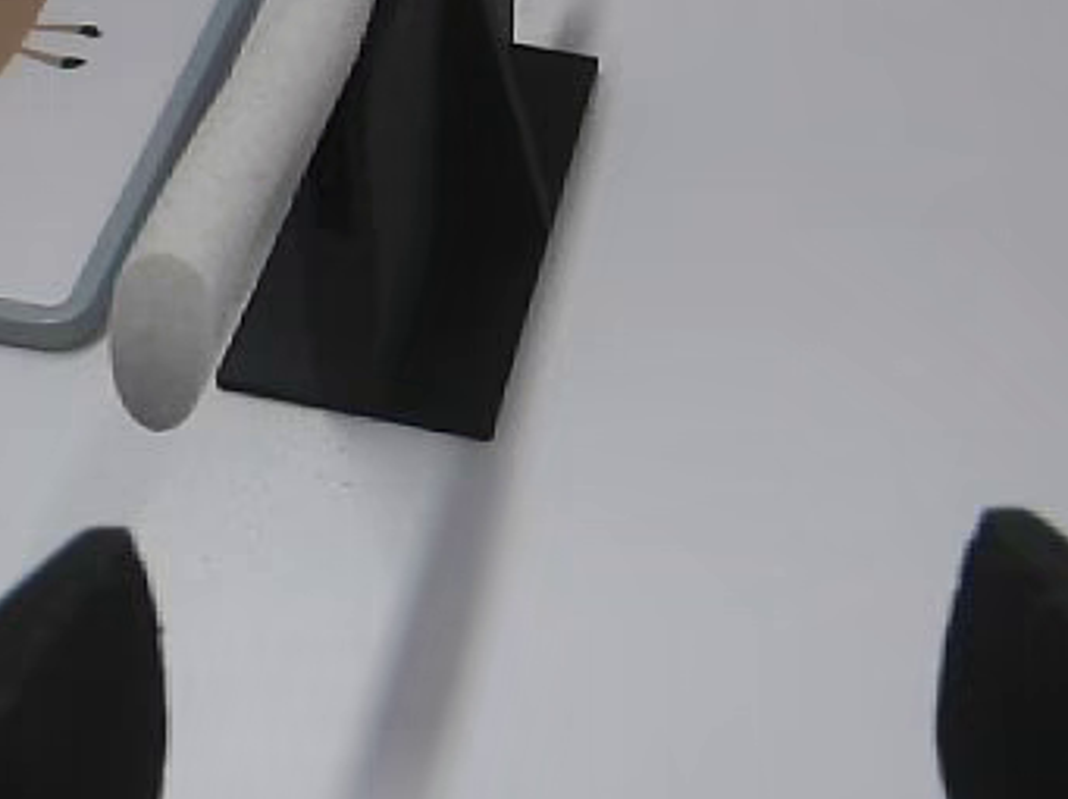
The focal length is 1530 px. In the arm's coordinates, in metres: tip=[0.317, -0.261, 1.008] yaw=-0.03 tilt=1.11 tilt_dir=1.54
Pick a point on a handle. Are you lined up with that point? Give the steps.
Handle: at (245, 177)
Where the gripper would land if lowered vertically: below the image
Error right in the image ≈ -0.053 m
Error up in the image ≈ 0.133 m
Image right, in the arm's axes = (cos(yaw), sin(yaw)) = (cos(-0.03), sin(-0.03)) = (1.000, -0.030)
Image up, in the arm's axes = (-sin(yaw), cos(yaw)) = (0.030, 1.000)
Move = error right × image right + error up × image up = -0.053 × (1.000, -0.030) + 0.133 × (0.030, 1.000) = (-0.049, 0.135) m
New position = tip + move = (0.317, -0.261) + (-0.049, 0.135) = (0.268, -0.126) m
Distance to move = √((-0.049)² + 0.135²) = 0.144 m
Lined up (within 0.02 m)? 0.144 ≥ 0.02, so no
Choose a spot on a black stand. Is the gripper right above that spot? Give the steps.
Black stand: at (402, 177)
Where the gripper would land if lowered vertically: below the image
Error right in the image ≈ -0.036 m
Error up in the image ≈ 0.213 m
Image right, in the arm's axes = (cos(yaw), sin(yaw)) = (cos(-0.03), sin(-0.03)) = (1.000, -0.030)
Image up, in the arm's axes = (-sin(yaw), cos(yaw)) = (0.030, 1.000)
Move = error right × image right + error up × image up = -0.036 × (1.000, -0.030) + 0.213 × (0.030, 1.000) = (-0.030, 0.214) m
New position = tip + move = (0.317, -0.261) + (-0.030, 0.214) = (0.287, -0.047) m
Distance to move = √((-0.030)² + 0.214²) = 0.216 m
Lined up (within 0.02 m)? 0.216 ≥ 0.02, so no
